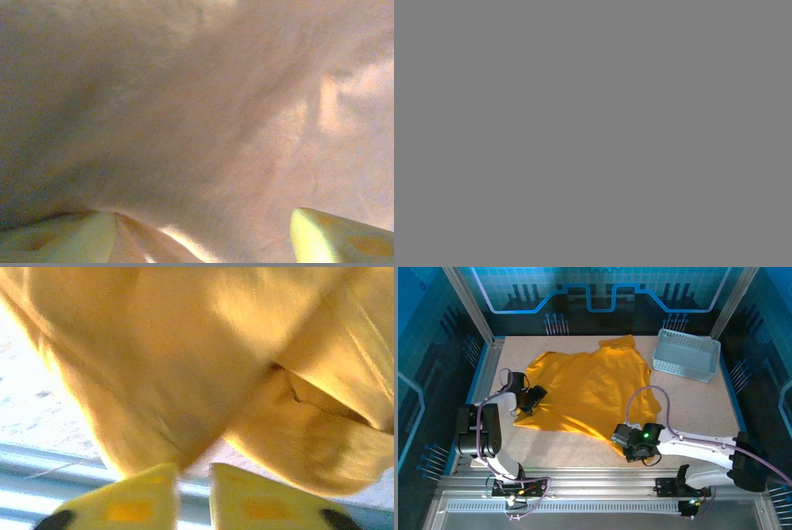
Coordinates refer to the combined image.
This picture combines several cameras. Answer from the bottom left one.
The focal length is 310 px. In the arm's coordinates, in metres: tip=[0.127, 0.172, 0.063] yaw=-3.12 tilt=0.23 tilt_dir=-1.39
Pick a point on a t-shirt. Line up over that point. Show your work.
T-shirt: pixel (174, 331)
Going straight down, the gripper lands at: (197, 434)
Offset right in the image ≈ -0.009 m
Offset up in the image ≈ 0.040 m
Image right, in the arm's axes = (cos(yaw), sin(yaw)) = (cos(-3.12), sin(-3.12)) = (-1.000, -0.022)
Image up, in the arm's axes = (-sin(yaw), cos(yaw)) = (0.022, -1.000)
Move = offset right × image right + offset up × image up = -0.009 × (-1.000, -0.022) + 0.040 × (0.022, -1.000) = (0.010, -0.040) m
Target = tip + move = (0.127, 0.172) + (0.010, -0.040) = (0.137, 0.132) m
Distance to move = √(0.010² + (-0.040)²) = 0.041 m
Lined up to begin with (within 0.02 m)? 0.041 ≥ 0.02, so no
